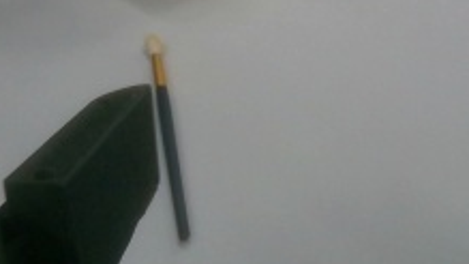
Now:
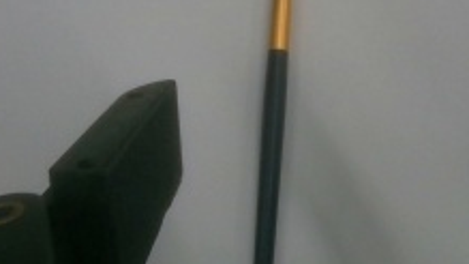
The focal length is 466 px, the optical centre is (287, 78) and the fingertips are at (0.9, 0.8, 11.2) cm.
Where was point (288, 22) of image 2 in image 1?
[164, 75]
